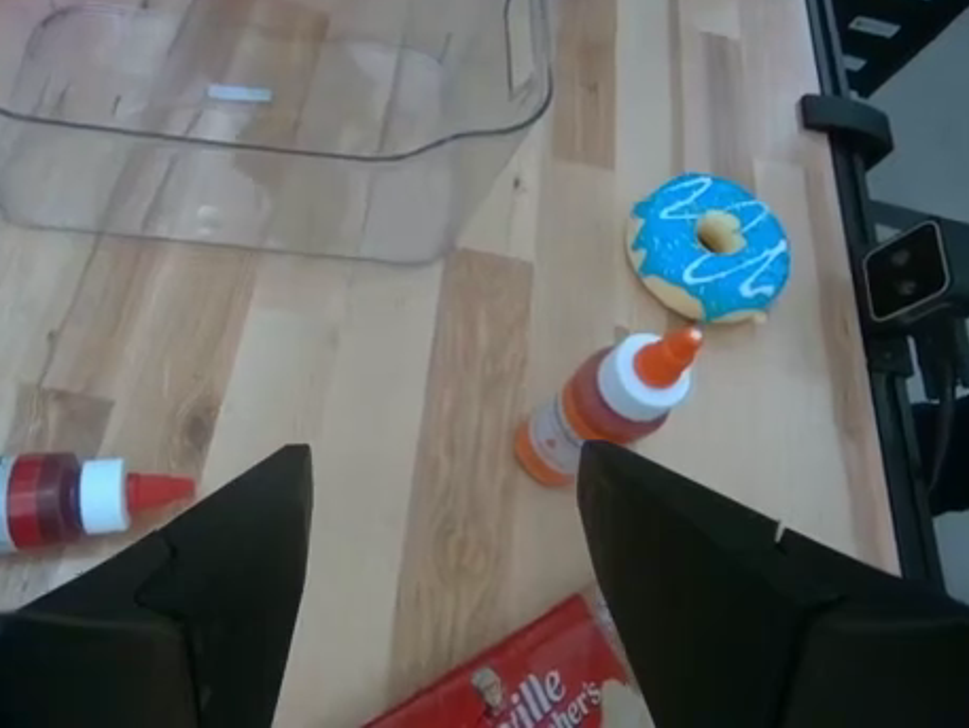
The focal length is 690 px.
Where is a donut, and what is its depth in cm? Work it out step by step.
Position in the image: (711, 260)
Edges: (628, 248), (787, 248)
Span in the image = 787 - 628 = 159 px
Real span ≈ 8.0 cm
Depth = focal length × real span / span in the image = 690 × 8.0 / 159 = 34.7 cm
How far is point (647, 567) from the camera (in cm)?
8.4
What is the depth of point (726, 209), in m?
0.36
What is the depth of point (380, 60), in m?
0.40
